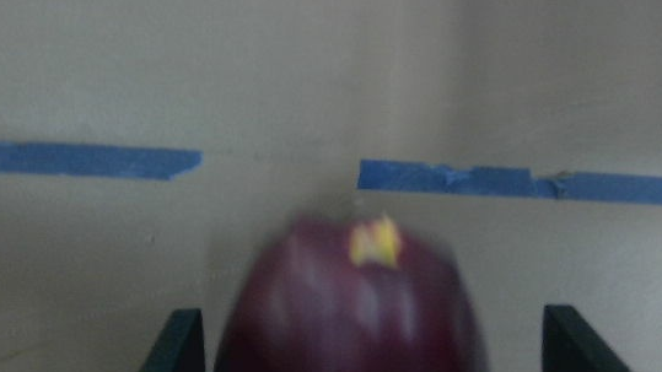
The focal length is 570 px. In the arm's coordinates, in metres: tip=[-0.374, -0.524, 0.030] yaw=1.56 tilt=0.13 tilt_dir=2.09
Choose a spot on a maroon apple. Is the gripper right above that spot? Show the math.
Maroon apple: at (353, 317)
Going straight down, the gripper lands at: (365, 312)
Gap right in the picture: about -0.004 m
Gap up in the picture: about -0.002 m
Picture right, in the arm's axes = (cos(yaw), sin(yaw)) = (cos(1.56), sin(1.56)) = (0.011, 1.000)
Picture up, in the arm's axes = (-sin(yaw), cos(yaw)) = (-1.000, 0.011)
Move = gap right * picture right + gap up * picture up = -0.004 * (0.011, 1.000) + (-0.002) * (-1.000, 0.011) = (0.002, -0.004) m
Target = tip + move = (-0.374, -0.524) + (0.002, -0.004) = (-0.372, -0.528) m
Distance to move = sqrt(0.002^2 + (-0.004)^2) = 0.004 m
Lined up (within 0.02 m)? 0.004 < 0.02, so yes
